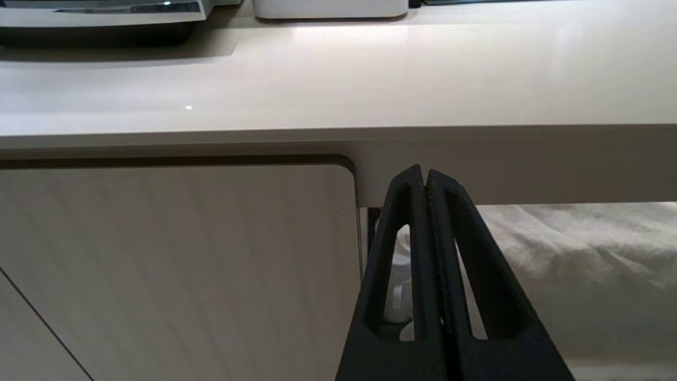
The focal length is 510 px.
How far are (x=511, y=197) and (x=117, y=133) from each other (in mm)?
374

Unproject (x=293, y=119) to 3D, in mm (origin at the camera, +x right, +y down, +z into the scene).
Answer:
(-40, -63, 470)

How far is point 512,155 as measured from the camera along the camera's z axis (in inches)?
18.33

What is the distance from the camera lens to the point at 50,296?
24.84 inches

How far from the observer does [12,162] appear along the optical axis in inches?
19.83

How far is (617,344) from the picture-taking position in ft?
2.54

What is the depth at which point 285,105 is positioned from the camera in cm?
49.0

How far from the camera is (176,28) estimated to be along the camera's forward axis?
0.59 metres

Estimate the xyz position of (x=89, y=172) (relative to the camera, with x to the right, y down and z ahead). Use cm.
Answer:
(-22.9, -1.6, 49.3)

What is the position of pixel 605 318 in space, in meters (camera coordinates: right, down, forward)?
(0.417, 0.200, 0.762)

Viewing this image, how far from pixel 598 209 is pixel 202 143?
608 millimetres

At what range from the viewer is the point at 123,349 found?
2.320 feet

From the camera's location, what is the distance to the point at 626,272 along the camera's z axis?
735mm

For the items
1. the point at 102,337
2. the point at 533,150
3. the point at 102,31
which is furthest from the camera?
the point at 102,337

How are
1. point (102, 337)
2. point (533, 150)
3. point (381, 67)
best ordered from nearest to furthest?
point (533, 150) < point (381, 67) < point (102, 337)

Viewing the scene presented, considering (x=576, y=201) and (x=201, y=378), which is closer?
(x=576, y=201)

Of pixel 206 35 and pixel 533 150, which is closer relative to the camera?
pixel 533 150

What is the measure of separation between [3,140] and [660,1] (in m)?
0.75

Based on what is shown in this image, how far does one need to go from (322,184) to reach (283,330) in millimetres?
257

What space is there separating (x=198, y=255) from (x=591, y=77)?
1.471ft

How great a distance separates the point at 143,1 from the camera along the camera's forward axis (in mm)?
540

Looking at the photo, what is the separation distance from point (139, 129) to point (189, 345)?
344 mm

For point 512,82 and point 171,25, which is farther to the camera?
point 171,25
